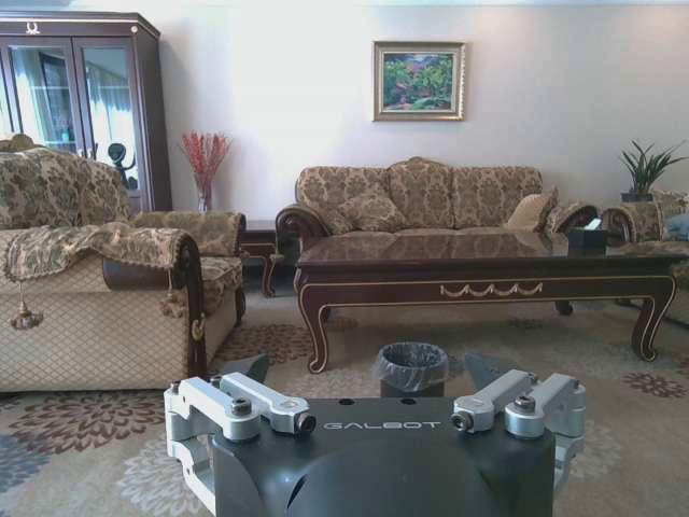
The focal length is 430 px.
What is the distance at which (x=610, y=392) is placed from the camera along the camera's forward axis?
1656mm

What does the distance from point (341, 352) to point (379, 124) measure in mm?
2313

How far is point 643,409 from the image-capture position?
152.9cm

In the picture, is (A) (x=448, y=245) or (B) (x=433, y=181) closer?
(A) (x=448, y=245)

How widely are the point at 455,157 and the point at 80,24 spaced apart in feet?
10.130

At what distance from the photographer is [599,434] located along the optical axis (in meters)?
1.385

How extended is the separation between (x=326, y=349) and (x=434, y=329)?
799mm

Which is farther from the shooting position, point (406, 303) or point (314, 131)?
point (314, 131)

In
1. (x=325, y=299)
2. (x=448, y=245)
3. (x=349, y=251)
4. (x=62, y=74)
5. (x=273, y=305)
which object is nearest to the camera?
(x=325, y=299)

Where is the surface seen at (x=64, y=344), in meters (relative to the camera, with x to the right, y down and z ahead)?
(-1.057, 0.296, 1.573)

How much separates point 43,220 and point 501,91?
3506 millimetres

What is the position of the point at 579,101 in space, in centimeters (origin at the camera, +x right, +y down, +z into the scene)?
(205.2, -143.9, 370.7)

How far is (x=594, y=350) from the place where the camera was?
2064 mm

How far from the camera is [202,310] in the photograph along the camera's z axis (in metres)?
1.722

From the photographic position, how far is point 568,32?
359.4 cm

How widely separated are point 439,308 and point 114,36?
3.038m

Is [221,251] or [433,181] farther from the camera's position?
[433,181]

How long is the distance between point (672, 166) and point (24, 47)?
542.8 centimetres

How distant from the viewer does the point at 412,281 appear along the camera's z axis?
1816mm

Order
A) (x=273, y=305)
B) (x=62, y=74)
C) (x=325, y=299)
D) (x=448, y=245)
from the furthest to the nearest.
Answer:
(x=62, y=74) → (x=273, y=305) → (x=448, y=245) → (x=325, y=299)

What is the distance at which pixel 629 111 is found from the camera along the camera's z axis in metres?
3.737

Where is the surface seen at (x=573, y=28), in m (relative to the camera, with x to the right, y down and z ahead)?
(1.935, -2.022, 3.590)

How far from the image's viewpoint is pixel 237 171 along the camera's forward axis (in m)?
3.718
